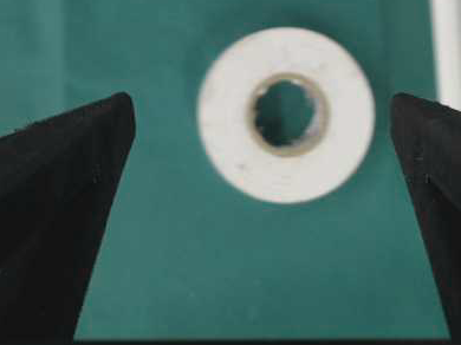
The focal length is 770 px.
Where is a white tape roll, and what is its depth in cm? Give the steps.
Position in the image: (285, 114)
Edges: (223, 52), (347, 176)
Size in pixels = √((347 − 223)² + (176 − 52)²) = 175 px
Physical size ≈ 7.5 cm
Depth = focal length × physical size / size in pixels = 770 × 7.5 / 175 = 33.0 cm
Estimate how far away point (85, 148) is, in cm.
12.5
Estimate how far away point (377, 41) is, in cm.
34.5
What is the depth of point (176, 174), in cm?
33.6
